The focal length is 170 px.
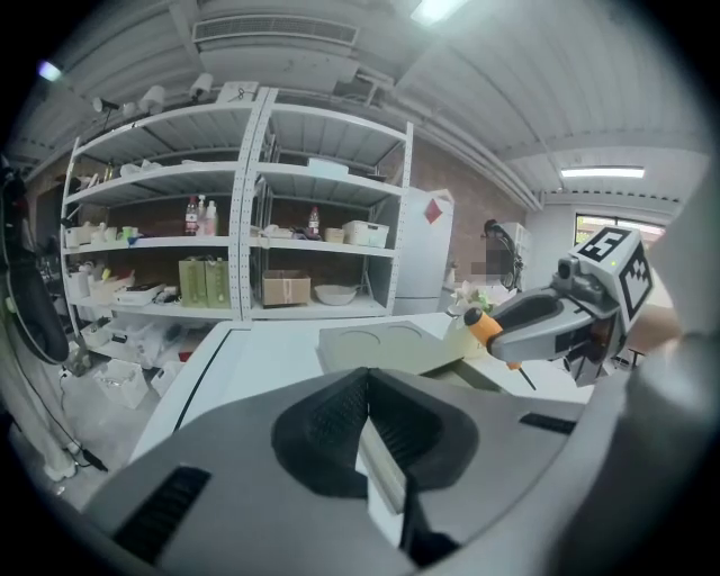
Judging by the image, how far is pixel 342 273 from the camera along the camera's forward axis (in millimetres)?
1672

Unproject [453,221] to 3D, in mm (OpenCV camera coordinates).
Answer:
(1248, -906, 2061)

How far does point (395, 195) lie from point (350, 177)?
0.330 metres

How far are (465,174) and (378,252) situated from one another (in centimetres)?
223.3

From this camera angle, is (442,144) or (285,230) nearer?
(285,230)

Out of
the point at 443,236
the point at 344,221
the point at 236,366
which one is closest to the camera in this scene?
the point at 236,366

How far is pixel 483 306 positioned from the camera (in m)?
0.314

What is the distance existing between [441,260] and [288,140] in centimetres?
161.5

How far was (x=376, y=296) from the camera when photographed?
4.675 feet

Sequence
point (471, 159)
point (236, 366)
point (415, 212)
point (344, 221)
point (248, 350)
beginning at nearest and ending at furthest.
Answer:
point (236, 366), point (248, 350), point (415, 212), point (344, 221), point (471, 159)

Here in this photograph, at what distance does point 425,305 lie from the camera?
141.6 cm

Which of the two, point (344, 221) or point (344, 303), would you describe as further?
point (344, 221)

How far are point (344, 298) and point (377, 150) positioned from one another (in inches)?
48.56

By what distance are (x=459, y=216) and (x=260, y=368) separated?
2650mm

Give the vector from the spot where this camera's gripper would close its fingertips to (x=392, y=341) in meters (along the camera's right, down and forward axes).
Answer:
(0.052, 0.056, 0.220)

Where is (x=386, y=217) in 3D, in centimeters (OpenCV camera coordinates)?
(19.0, -54.9, 126.8)

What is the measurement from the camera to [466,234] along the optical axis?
7.192ft

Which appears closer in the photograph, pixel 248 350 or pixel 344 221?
pixel 248 350

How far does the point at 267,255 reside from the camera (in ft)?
4.433

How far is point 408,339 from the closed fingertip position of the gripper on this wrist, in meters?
0.256

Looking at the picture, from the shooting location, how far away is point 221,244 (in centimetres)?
74.8

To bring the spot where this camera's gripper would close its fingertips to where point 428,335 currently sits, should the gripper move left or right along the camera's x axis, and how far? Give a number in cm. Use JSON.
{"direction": "right", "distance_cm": 14.1}

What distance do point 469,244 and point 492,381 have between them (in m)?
2.587

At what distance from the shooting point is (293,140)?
1038 millimetres

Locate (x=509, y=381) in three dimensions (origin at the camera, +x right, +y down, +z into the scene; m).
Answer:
(0.310, 0.200, 0.264)

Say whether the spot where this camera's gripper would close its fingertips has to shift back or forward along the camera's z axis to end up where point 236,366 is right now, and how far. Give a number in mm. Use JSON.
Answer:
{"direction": "forward", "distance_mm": 143}

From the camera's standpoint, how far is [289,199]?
4.376 ft
